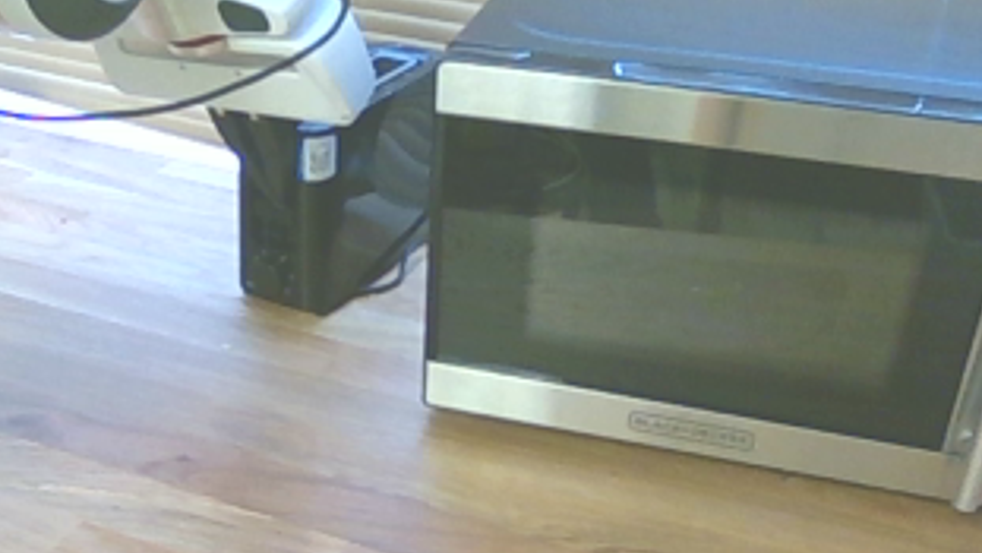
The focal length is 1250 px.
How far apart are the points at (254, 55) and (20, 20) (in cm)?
17.1
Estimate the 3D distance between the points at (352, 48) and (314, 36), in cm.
3.0
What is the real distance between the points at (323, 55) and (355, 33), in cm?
3.1
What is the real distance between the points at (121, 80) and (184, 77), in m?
0.060
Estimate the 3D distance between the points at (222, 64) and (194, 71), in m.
0.027
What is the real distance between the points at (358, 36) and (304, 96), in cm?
5.2
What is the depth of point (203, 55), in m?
0.789
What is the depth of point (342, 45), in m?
0.735
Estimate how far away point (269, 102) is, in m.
0.791
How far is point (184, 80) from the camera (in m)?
0.814
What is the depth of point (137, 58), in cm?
81.9
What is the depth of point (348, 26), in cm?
73.9
